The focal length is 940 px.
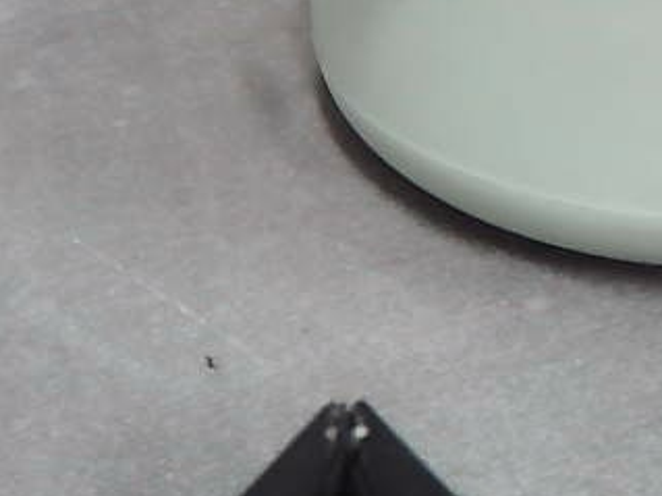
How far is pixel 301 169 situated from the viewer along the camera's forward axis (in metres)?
0.33

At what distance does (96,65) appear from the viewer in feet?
1.30

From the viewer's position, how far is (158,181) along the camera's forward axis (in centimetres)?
32.9

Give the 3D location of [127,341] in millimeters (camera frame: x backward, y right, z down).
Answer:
(-271, -58, 27)

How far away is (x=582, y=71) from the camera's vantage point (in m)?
0.22

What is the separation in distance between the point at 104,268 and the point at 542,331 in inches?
5.33

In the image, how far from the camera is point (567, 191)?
24.2 centimetres

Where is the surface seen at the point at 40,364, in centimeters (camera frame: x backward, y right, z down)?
(-26.8, -8.2, 3.3)

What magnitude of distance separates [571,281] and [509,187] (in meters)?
0.04

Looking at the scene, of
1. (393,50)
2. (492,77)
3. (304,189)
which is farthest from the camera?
(304,189)

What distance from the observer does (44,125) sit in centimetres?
36.4

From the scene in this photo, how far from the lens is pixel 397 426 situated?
240 mm

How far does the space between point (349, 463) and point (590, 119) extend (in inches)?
5.57

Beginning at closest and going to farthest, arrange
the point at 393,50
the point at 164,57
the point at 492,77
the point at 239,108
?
1. the point at 492,77
2. the point at 393,50
3. the point at 239,108
4. the point at 164,57

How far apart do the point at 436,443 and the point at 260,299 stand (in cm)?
7.3

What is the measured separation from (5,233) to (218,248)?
0.07 meters

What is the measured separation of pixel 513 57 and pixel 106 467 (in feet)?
0.47

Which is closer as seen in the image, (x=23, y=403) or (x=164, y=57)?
(x=23, y=403)

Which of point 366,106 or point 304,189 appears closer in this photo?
point 366,106

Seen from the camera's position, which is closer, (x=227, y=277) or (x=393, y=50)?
(x=393, y=50)

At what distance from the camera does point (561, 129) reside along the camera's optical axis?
23.1cm

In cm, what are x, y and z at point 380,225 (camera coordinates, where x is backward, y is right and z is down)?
(-30.1, 1.6, -0.7)

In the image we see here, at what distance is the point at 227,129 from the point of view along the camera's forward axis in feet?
1.15
